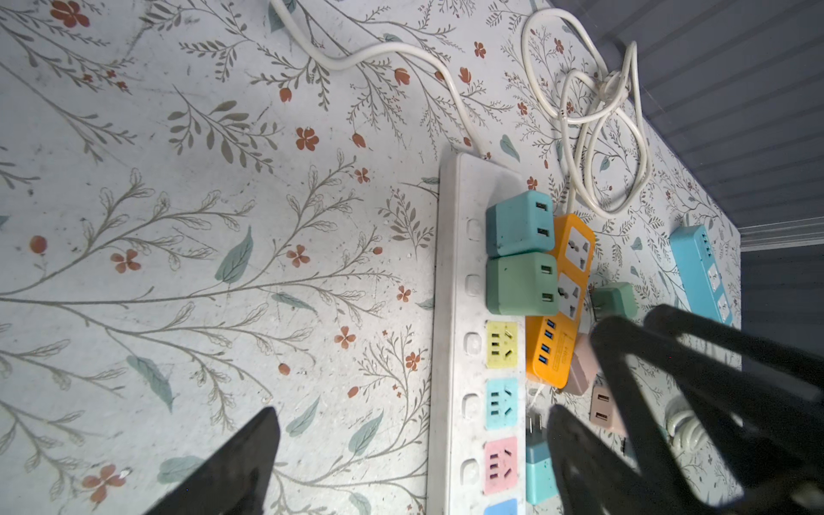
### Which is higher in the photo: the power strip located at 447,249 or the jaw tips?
the power strip located at 447,249

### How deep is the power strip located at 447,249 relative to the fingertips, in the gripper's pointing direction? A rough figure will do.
14 cm

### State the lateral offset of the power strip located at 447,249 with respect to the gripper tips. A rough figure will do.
3 cm right

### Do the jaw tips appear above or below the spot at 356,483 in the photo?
above

